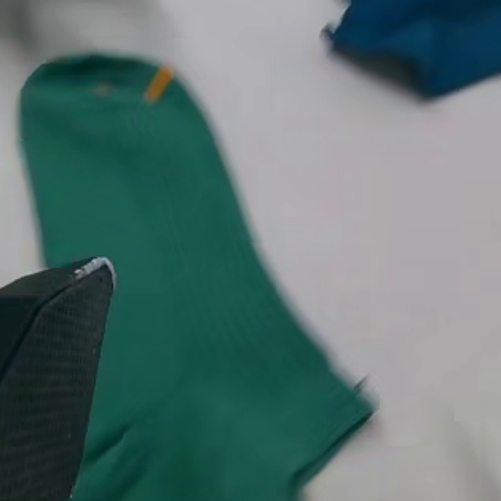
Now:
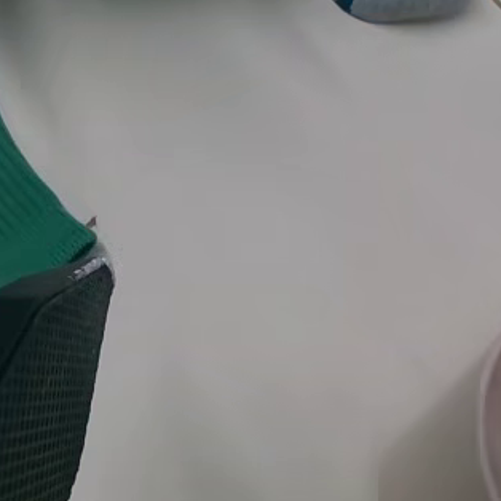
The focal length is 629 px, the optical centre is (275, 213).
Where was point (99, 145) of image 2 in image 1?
[365, 297]
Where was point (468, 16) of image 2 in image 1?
out of view
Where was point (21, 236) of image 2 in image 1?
[296, 395]
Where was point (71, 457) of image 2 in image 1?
on the gripper
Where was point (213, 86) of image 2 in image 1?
[477, 241]
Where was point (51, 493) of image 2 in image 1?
on the gripper
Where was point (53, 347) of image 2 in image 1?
on the gripper
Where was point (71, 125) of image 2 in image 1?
[334, 272]
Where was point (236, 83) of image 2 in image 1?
out of view
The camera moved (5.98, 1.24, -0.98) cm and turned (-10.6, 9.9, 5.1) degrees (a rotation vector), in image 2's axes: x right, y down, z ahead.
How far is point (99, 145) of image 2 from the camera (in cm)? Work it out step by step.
In image 1: (365, 297)
Lens distortion: small
Corrected for the turn = (365, 297) rotated by (10.6, -9.9, -5.1) degrees = (257, 176)
Disparity in x = 257 − 99 = 158 px
Pixels from centre = 257 − 275 = -18 px
Depth = (focal length × move right − pixels from centre × move ahead) ÷ disparity = (629 × 5.98 − (-18) × (-0.98)) ÷ 158 = (3761.42 − 17.64) ÷ 158 = 3743.78 ÷ 158 = 23.7 cm
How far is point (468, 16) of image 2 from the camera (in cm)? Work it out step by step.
In image 1: out of view, so can't triangulate
Depth ≈ 30.7 cm
